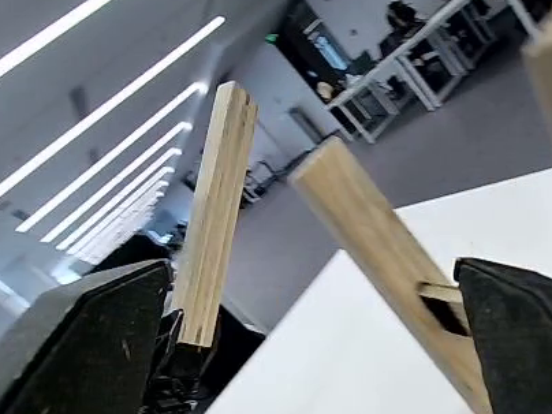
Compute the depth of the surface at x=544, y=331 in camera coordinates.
6.0 cm
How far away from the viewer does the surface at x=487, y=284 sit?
8.0 cm
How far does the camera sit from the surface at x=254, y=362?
70.1 cm
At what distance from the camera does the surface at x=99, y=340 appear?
7.1 cm
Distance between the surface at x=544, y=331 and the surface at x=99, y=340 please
7.2 cm
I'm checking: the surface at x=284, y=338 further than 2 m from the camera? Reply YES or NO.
NO
